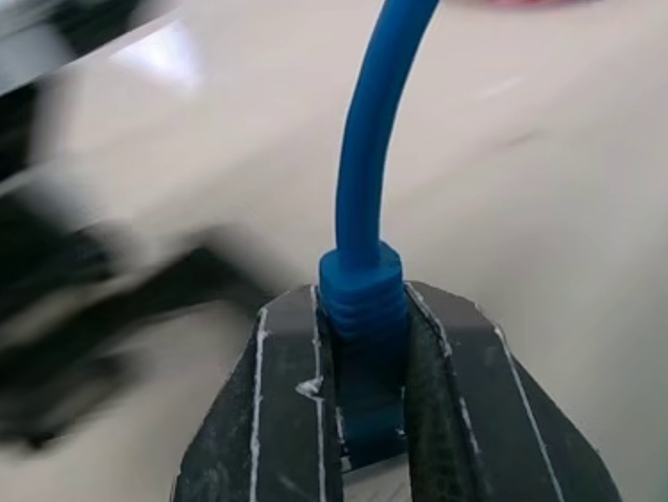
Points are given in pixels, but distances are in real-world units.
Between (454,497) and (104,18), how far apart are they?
126mm

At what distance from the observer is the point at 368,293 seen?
0.084 meters

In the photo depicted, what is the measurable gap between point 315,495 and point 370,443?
0.040 metres

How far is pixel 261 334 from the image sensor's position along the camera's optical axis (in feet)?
0.253

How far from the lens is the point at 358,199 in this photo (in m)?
0.081

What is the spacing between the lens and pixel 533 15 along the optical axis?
1.361 feet

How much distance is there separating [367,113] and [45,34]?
77 mm

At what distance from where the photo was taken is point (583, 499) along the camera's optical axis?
0.062 m

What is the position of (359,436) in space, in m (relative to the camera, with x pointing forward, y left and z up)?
(0.097, -0.003, -0.025)

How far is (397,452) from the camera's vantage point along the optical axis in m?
0.100

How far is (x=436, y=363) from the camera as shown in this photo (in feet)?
0.246

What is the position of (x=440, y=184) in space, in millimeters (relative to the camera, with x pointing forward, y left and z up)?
(312, -46, 29)

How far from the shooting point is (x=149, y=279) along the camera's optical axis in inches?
7.27
